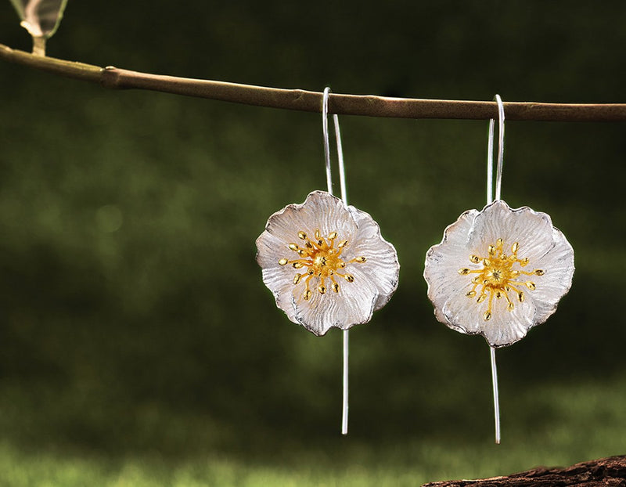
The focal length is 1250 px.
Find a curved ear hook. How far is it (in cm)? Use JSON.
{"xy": [328, 147], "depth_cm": 14.8}
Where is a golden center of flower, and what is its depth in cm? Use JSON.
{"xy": [320, 262], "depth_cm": 15.3}
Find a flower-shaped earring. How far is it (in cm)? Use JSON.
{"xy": [499, 268], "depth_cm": 15.3}
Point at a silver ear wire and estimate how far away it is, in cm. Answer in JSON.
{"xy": [489, 200], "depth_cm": 15.3}
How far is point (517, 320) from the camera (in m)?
0.153
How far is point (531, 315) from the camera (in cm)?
15.2
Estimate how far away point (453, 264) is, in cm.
15.1
